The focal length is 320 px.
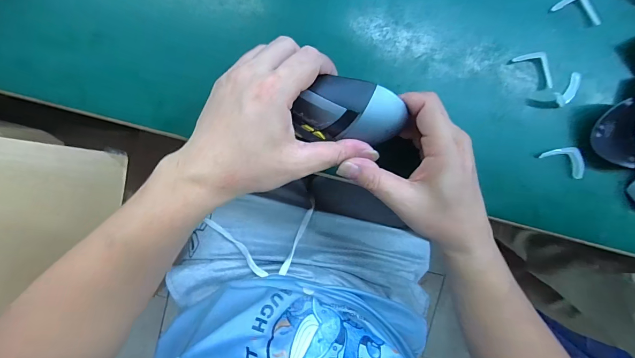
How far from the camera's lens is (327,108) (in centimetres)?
24.6

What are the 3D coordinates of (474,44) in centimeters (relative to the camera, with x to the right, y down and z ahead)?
(15.4, -13.3, 31.6)

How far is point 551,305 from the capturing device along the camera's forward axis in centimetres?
65.2

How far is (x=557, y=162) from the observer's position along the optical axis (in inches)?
12.89

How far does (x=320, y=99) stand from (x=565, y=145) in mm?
262

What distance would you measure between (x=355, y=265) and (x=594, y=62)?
0.35 metres

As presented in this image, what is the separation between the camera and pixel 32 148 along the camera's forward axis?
0.29m

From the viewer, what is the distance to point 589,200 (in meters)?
0.33

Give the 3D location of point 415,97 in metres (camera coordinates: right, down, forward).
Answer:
(0.076, -0.064, 0.250)

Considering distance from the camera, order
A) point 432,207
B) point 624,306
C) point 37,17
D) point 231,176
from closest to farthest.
point 231,176 < point 432,207 < point 37,17 < point 624,306

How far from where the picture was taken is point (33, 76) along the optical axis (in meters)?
0.31

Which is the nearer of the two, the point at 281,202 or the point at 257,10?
the point at 257,10

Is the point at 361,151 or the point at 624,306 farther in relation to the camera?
the point at 624,306

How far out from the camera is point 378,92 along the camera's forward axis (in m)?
0.24

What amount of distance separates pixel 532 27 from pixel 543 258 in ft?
1.43

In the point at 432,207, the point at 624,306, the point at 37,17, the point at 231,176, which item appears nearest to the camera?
the point at 231,176

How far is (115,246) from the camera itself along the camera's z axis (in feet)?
0.76

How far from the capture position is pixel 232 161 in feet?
0.74

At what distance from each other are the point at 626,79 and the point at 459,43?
0.17 meters

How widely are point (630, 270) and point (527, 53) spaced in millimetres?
313

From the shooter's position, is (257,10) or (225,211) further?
(225,211)

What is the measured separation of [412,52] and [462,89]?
0.207 ft

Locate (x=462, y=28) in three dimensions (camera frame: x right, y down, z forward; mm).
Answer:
(142, -147, 314)
